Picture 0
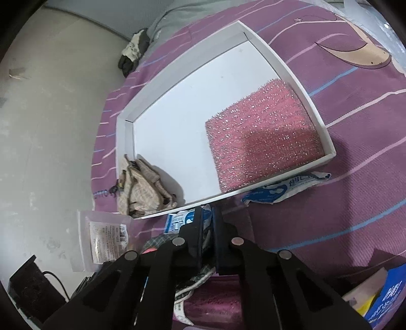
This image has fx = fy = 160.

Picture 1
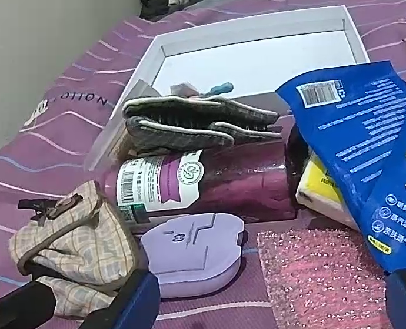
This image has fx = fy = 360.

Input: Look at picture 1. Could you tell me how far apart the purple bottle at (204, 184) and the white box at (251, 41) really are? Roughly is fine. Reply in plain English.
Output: Looks like 316 millimetres.
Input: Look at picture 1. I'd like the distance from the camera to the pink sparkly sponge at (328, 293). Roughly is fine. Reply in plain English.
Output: The depth is 137 millimetres.
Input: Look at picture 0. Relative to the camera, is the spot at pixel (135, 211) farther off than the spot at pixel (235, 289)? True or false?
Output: True
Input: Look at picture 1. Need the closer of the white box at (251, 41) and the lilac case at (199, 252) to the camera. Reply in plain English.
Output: Going with the lilac case.
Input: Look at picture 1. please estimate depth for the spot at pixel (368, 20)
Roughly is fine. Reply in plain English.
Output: The depth is 417 millimetres.
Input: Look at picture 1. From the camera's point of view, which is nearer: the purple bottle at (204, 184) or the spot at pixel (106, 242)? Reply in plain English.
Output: The spot at pixel (106, 242) sits closer.
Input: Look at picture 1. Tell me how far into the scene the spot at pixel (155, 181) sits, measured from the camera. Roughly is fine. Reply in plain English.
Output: Around 241 millimetres.
